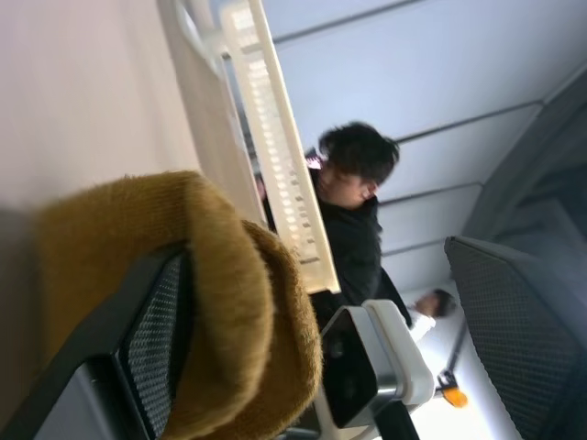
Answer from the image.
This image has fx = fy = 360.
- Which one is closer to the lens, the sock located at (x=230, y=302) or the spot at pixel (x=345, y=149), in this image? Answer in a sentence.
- The closer one is the sock located at (x=230, y=302).
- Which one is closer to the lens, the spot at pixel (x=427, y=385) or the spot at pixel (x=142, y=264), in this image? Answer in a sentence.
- The closer one is the spot at pixel (x=142, y=264).
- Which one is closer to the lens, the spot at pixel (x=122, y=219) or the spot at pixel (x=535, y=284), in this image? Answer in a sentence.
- The closer one is the spot at pixel (x=535, y=284).
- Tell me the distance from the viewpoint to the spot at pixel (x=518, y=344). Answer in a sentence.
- I'd say 0.068 m.
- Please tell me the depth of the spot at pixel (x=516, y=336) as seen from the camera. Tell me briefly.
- Roughly 0.068 m.
